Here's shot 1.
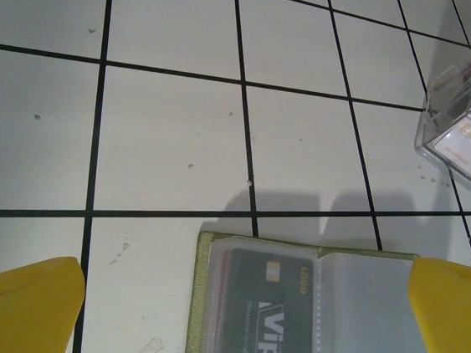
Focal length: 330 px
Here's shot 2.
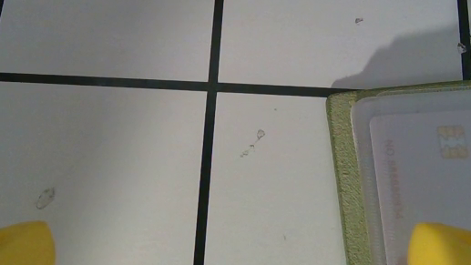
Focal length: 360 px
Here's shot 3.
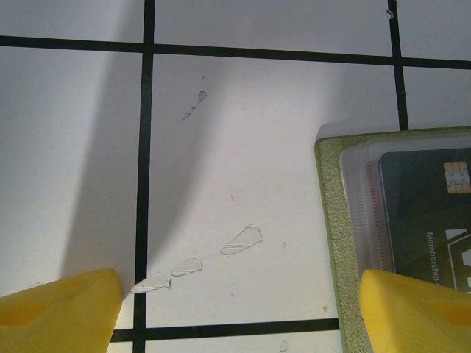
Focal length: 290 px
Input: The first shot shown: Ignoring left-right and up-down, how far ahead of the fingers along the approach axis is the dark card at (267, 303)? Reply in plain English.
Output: The forward offset of the dark card at (267, 303) from the gripper's fingertips along the approach axis is 6.2 cm.
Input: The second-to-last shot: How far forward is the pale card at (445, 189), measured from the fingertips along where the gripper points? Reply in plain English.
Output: The forward distance from the fingertips along the gripper's axis to the pale card at (445, 189) is 3.6 cm.
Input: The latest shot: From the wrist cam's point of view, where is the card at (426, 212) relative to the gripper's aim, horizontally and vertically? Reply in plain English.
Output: Centering the claw on the card at (426, 212) means moving it 6.4 cm right and 1.8 cm up.
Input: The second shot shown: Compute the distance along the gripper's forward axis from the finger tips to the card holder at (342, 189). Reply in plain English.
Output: Along the gripper's pointing direction, the card holder at (342, 189) lies ahead of the fingertips by 3.8 cm.
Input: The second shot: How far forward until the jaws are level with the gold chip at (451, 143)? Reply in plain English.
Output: The forward offset of the gold chip at (451, 143) from the gripper's fingertips along the approach axis is 4.6 cm.
